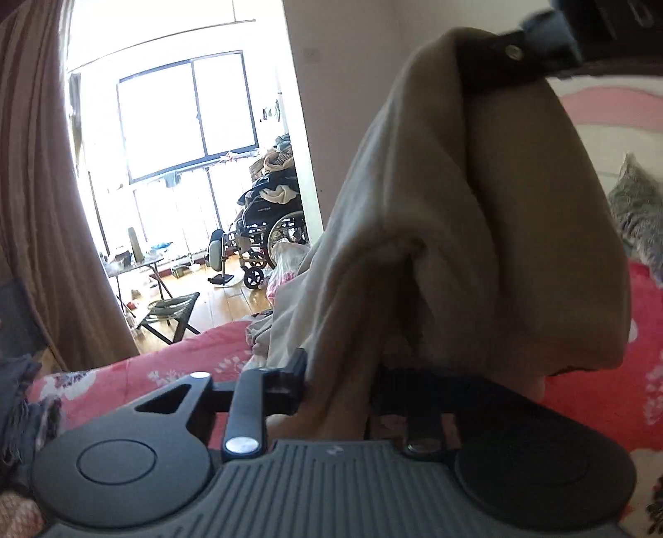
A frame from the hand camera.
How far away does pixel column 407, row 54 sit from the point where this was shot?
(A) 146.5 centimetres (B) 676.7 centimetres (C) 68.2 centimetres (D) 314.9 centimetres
(A)
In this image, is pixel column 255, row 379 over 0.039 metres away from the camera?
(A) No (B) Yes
(B)
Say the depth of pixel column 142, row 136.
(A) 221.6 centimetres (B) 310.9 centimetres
(A)
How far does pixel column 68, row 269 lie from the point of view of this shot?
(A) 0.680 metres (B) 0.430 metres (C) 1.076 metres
(C)
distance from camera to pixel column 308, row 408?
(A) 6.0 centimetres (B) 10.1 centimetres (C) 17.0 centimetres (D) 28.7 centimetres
(B)
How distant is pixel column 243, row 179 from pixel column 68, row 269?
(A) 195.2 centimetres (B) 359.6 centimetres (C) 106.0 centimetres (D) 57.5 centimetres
(A)
